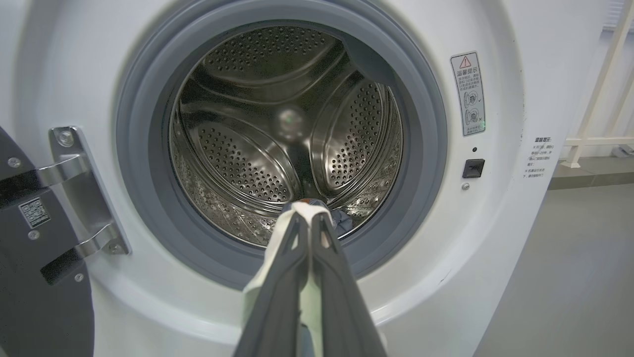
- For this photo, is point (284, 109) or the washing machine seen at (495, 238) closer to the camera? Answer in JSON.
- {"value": "washing machine seen at (495, 238)"}
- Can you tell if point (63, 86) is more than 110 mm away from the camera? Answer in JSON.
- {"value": true}
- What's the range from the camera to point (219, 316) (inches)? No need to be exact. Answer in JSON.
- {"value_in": 12}
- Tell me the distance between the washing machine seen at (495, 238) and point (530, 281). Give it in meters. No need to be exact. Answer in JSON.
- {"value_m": 0.59}
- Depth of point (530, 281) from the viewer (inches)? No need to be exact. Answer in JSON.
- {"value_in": 27}
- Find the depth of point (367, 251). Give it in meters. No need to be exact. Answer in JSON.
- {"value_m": 0.32}
